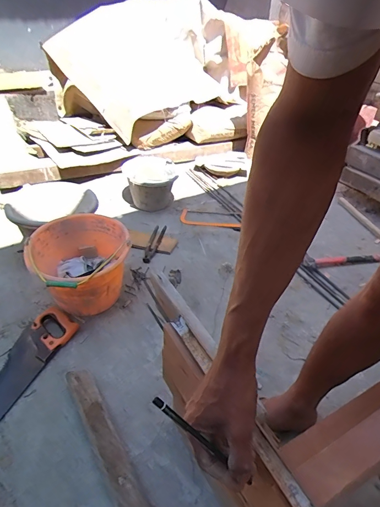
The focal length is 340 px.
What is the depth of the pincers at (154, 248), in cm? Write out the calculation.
Edges: (164, 226), (148, 263)
Real size ≈ 15.7 cm
Size in the image = √((164 − 148)² + (263 − 226)²) = 40 px
Depth = focal length × real size ÷ size in the image = 340 × 15.7 ÷ 40 = 133.4 cm
